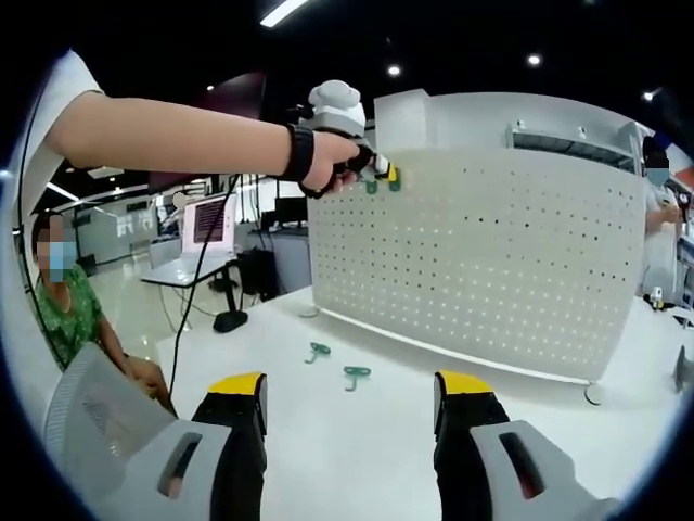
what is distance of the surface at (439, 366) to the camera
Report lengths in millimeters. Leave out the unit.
363
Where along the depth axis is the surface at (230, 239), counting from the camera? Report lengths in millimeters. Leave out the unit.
728
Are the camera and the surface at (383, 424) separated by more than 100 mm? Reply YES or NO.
YES
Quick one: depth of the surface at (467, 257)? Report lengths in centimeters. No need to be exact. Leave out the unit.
34
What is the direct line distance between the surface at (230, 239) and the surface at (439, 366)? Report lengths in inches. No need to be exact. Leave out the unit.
29
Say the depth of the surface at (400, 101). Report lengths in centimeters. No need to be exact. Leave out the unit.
227
